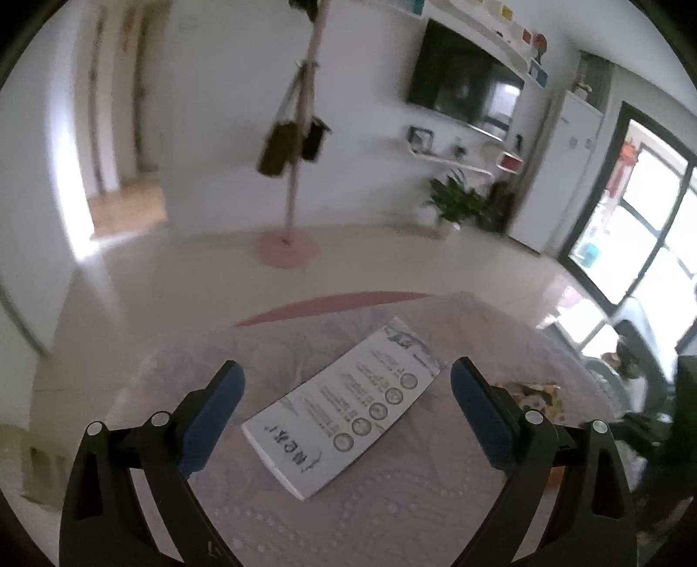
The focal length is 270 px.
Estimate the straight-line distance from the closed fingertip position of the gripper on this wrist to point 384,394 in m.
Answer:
0.045

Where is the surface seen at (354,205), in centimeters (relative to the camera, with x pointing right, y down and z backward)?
(4.3, -55.7, -172.4)

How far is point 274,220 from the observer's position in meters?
1.557

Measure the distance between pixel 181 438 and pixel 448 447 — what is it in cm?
18.9

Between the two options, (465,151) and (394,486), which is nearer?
(394,486)

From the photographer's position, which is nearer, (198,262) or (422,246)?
(198,262)

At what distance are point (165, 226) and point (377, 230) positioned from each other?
148.3cm

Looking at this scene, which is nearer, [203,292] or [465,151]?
[203,292]

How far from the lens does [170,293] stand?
1.081m

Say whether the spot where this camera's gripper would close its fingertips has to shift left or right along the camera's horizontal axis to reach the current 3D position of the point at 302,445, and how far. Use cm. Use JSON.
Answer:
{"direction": "left", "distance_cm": 2.4}

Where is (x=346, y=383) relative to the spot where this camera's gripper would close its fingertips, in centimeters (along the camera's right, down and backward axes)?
(-0.1, 2.2, -2.6)

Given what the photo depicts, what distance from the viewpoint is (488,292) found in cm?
158.4

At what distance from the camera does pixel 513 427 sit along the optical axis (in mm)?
61

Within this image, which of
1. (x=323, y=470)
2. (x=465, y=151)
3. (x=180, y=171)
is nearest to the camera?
(x=323, y=470)

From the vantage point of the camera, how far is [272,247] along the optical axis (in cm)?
147.4

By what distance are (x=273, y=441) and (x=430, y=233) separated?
2046 millimetres

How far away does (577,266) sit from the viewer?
2210mm

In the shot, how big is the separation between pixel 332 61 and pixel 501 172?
1.797 meters

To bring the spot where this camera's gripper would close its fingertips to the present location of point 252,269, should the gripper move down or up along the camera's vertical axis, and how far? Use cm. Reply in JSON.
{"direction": "up", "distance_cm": 13.6}

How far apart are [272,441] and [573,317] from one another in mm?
2431

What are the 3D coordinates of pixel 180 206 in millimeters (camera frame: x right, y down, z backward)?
(-947, -463, -1248)

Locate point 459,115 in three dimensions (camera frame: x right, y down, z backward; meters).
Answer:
(0.763, -1.186, -1.439)

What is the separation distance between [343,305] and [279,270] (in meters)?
1.138

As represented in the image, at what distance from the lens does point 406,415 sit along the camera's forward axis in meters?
0.189

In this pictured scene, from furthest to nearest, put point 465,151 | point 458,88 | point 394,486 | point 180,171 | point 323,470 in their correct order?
point 465,151 > point 458,88 > point 180,171 > point 394,486 > point 323,470

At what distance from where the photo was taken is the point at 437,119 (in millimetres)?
1455

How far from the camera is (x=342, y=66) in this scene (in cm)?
104.2
